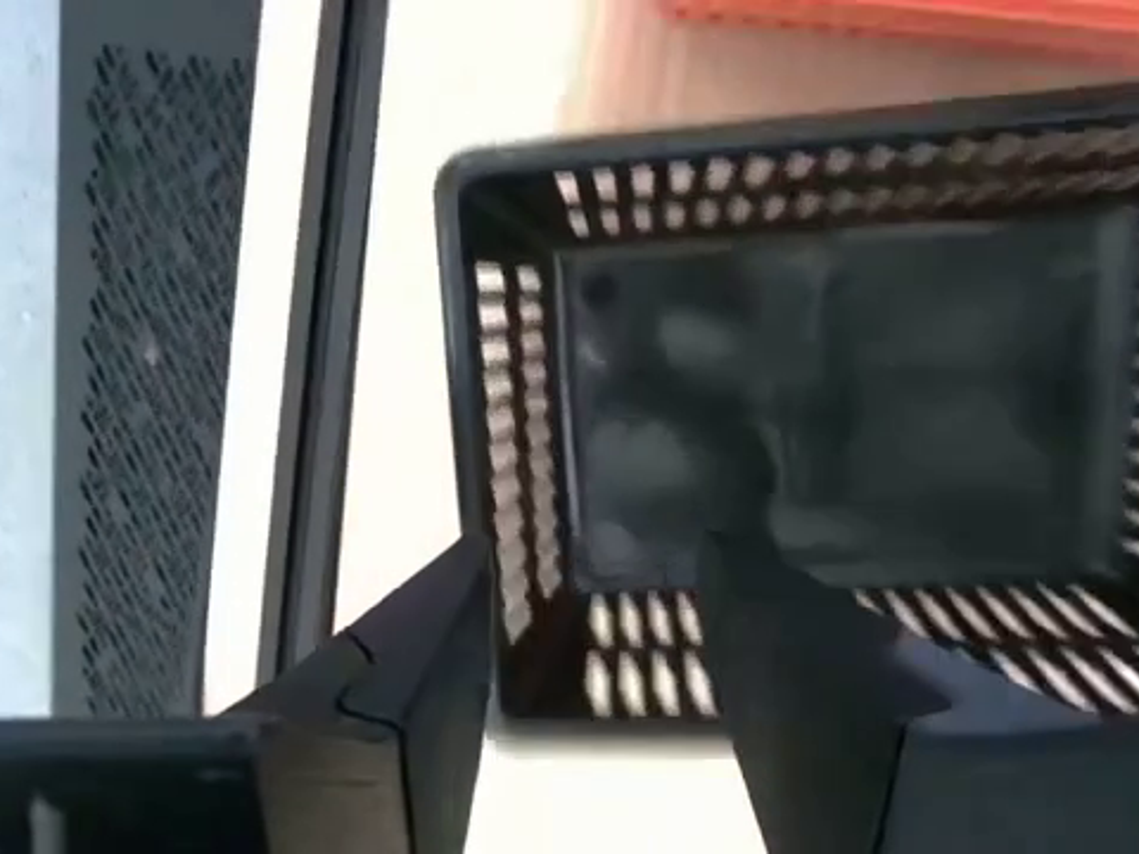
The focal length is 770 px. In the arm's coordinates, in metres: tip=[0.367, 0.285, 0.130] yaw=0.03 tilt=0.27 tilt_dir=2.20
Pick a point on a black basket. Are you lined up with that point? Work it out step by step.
Black basket: at (898, 316)
Going straight down, the gripper lands at: (616, 467)
Error right in the image ≈ 0.064 m
Error up in the image ≈ 0.037 m
Image right, in the arm's axes = (cos(yaw), sin(yaw)) = (cos(0.03), sin(0.03)) = (1.000, 0.030)
Image up, in the arm's axes = (-sin(yaw), cos(yaw)) = (-0.030, 1.000)
Move = error right × image right + error up × image up = 0.064 × (1.000, 0.030) + 0.037 × (-0.030, 1.000) = (0.063, 0.039) m
New position = tip + move = (0.367, 0.285) + (0.063, 0.039) = (0.430, 0.324) m
Distance to move = √(0.063² + 0.039²) = 0.074 m
Lined up (within 0.02 m)? 0.074 ≥ 0.02, so no
